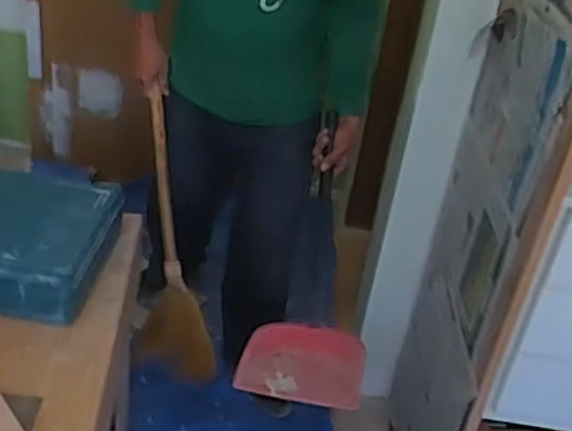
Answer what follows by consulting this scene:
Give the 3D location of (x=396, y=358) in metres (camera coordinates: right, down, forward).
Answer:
(0.288, 0.376, 1.942)

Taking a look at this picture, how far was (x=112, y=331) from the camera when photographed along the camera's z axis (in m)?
1.259

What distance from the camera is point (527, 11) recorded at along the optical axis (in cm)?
132.4

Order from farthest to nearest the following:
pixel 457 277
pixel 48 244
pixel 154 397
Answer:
1. pixel 154 397
2. pixel 457 277
3. pixel 48 244

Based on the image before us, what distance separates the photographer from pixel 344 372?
171.2 centimetres

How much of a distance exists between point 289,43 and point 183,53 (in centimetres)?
27.2

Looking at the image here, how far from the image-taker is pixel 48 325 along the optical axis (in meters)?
1.252

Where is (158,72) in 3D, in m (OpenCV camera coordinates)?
(-0.309, -0.347, 1.771)

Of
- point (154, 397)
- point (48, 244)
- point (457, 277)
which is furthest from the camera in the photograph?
point (154, 397)

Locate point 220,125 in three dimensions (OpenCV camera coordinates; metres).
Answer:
(-0.160, -0.220, 1.801)

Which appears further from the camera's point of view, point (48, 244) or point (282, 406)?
point (282, 406)

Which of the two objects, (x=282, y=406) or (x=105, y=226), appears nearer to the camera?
(x=105, y=226)

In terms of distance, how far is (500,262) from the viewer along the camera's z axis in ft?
4.195

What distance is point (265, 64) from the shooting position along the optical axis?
1.649 m

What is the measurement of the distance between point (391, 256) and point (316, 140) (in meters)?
0.387

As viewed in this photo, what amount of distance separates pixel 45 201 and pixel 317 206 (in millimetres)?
669

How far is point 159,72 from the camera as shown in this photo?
5.811ft

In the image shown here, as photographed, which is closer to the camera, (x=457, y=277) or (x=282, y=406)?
(x=457, y=277)

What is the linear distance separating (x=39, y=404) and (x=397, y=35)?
196.4cm

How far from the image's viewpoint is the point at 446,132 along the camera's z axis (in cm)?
167.7

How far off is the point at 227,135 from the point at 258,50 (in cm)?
24.6

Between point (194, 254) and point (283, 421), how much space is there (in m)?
0.603

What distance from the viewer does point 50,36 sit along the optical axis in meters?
2.695
